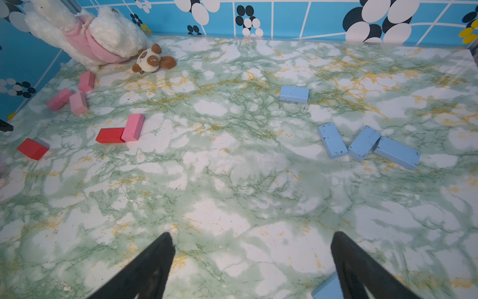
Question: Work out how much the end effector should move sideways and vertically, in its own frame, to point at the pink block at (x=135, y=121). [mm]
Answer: 257mm to the left / 33mm down.

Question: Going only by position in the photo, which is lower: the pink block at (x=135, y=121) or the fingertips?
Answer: The fingertips.

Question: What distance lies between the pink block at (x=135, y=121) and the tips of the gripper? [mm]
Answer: Around 391mm.

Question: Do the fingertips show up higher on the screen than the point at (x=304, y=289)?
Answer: Yes.

